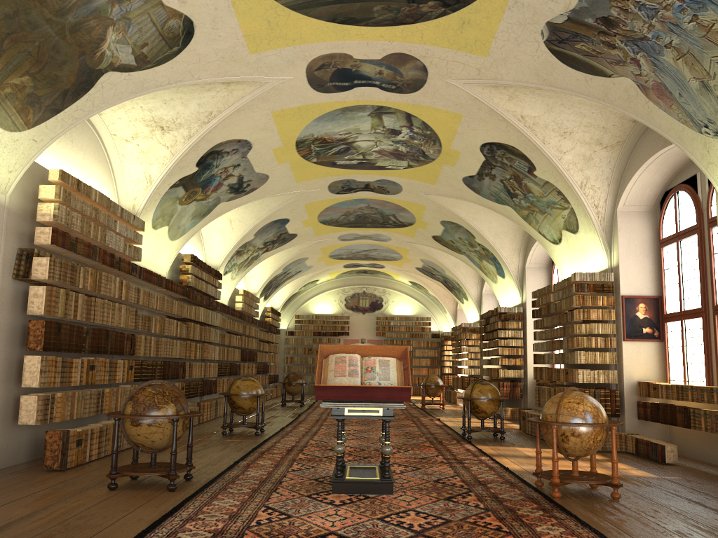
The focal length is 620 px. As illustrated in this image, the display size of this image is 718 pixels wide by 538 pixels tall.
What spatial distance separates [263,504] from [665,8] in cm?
808

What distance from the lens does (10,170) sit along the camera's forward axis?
30.9 feet

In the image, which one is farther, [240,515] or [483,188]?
[483,188]

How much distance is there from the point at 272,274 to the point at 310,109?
636 inches

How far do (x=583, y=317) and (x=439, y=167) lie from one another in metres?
6.05

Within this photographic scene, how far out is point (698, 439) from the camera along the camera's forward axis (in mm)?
12050

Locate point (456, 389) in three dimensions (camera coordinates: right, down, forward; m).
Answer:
(5.78, 6.46, 37.03)

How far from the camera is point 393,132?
15.4 meters

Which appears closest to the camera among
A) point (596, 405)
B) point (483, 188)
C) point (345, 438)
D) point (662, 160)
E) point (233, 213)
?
point (596, 405)

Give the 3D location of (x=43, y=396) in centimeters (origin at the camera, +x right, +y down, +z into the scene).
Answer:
(-490, 178, 965)

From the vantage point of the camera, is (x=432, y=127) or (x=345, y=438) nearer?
(x=345, y=438)

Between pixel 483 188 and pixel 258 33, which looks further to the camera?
pixel 483 188

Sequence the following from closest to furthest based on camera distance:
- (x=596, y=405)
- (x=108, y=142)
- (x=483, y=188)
(x=596, y=405), (x=108, y=142), (x=483, y=188)

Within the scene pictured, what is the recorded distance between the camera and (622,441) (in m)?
12.9

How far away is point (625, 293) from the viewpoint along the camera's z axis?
13.6 meters

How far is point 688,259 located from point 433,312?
88.7 feet

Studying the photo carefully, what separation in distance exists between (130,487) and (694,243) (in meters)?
11.0

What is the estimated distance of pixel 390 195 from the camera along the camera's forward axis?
21.0 meters

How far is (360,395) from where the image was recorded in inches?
318

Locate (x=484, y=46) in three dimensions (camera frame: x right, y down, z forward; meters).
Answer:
(2.18, -4.08, 10.79)

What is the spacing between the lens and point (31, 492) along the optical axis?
7.95 m

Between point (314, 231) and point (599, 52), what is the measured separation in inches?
672

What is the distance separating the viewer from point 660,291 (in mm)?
13647
